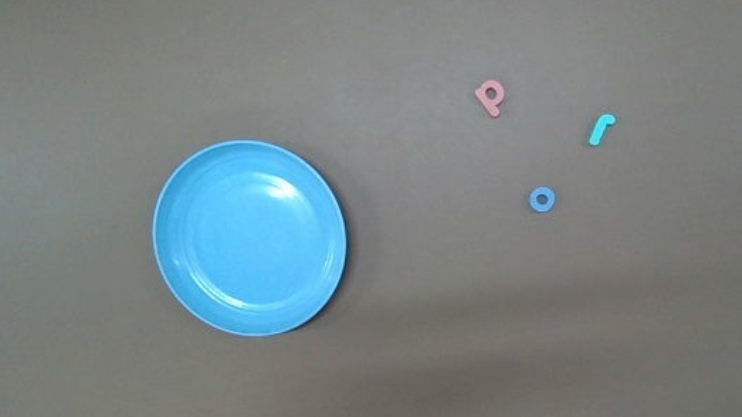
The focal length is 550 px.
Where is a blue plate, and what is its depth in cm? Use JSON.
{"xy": [248, 223], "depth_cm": 56.7}
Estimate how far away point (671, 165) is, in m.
0.548
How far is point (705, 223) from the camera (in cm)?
55.7
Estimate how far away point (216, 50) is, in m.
0.541
